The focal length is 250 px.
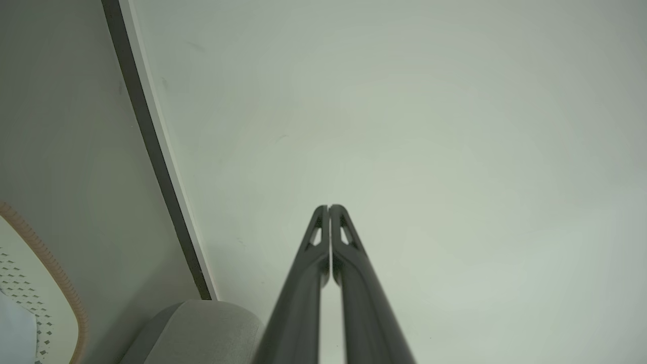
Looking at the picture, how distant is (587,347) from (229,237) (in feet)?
5.266

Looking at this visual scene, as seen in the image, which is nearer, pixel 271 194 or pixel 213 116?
pixel 213 116

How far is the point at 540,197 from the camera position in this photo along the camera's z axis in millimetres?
673

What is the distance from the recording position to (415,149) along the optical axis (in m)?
0.627

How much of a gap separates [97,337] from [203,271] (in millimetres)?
360

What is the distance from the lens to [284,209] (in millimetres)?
727

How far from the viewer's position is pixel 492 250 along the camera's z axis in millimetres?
773

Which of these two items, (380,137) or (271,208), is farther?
(271,208)

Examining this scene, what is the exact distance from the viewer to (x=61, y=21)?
40.6 centimetres

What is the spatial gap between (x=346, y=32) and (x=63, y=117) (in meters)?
0.569

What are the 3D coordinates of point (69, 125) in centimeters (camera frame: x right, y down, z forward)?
(-48.2, -12.9, 43.9)

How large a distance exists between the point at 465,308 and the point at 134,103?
1239 millimetres

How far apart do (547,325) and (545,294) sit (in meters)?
0.215

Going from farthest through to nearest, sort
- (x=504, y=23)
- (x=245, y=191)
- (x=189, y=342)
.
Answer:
(x=245, y=191), (x=189, y=342), (x=504, y=23)

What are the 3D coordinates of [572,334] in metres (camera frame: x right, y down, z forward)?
(1.055, 0.599, 0.980)

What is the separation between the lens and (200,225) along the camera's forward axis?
767 mm

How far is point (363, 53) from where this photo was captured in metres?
0.526

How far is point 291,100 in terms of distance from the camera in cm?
57.7

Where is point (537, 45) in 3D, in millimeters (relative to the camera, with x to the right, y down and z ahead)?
(453, -315, 498)

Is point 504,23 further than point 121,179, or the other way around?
point 121,179

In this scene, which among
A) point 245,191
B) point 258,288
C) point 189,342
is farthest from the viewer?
point 258,288

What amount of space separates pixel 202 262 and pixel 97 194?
406 millimetres

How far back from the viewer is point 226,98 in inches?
22.79
